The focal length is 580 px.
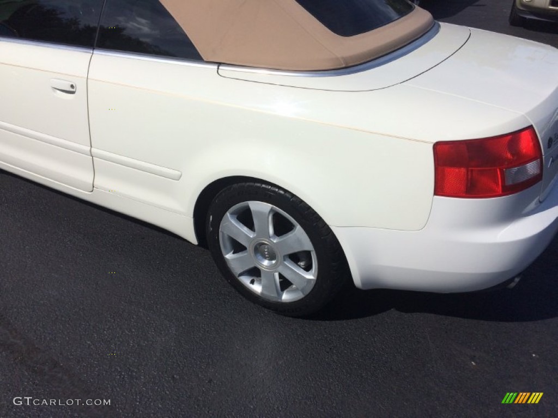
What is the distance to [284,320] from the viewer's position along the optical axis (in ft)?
8.95

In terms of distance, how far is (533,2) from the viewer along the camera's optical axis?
7891 mm

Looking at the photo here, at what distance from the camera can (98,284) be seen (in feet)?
9.64

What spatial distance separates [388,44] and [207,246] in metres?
1.36

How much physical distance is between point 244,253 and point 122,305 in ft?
2.19

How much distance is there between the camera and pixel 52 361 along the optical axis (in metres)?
2.47

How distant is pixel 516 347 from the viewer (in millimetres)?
2541

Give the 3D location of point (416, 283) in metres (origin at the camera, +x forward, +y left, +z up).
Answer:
(2.33, -0.55, -0.30)

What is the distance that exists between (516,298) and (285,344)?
1.18 meters

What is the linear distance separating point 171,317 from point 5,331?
74 centimetres

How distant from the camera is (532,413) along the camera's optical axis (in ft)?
7.30

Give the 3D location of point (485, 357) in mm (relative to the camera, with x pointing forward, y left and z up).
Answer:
(2492, -891, -644)

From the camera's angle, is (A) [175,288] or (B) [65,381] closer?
(B) [65,381]

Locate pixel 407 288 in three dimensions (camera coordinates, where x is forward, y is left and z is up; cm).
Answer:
(239, -53, -33)

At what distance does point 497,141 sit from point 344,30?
0.85m

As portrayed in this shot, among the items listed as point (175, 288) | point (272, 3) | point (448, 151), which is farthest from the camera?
point (175, 288)

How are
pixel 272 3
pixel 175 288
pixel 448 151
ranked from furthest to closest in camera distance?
pixel 175 288 > pixel 272 3 > pixel 448 151

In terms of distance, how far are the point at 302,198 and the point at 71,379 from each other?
121 cm

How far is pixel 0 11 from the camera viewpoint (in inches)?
129

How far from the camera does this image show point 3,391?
232cm

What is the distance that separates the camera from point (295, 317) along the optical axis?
8.92 ft

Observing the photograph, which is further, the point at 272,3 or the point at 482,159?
the point at 272,3

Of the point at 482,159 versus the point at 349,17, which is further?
the point at 349,17
